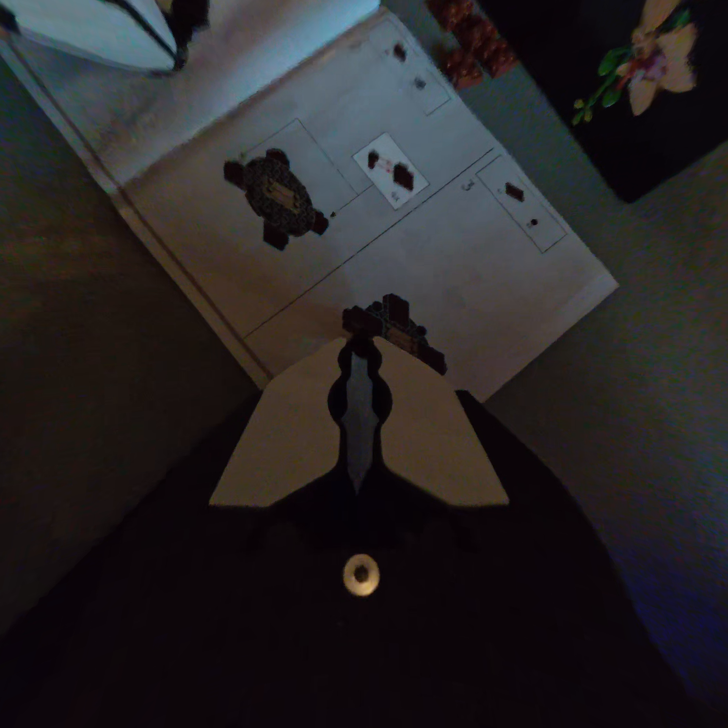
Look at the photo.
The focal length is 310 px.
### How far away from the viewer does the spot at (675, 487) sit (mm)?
150

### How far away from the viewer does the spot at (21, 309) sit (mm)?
147

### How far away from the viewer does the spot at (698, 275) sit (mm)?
161

